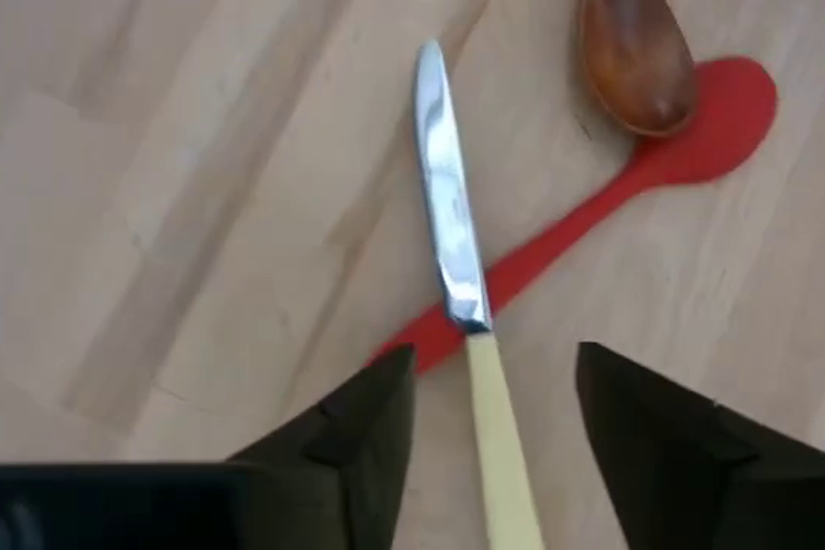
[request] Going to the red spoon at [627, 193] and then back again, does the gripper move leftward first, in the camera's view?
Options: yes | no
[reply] no
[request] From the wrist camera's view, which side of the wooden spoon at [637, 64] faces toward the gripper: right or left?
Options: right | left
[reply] left
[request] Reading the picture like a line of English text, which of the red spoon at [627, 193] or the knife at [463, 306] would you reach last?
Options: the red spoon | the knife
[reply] the red spoon
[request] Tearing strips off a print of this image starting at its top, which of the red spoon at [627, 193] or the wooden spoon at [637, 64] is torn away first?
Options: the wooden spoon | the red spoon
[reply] the wooden spoon
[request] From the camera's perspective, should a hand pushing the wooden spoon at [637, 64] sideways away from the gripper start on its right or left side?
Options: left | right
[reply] left
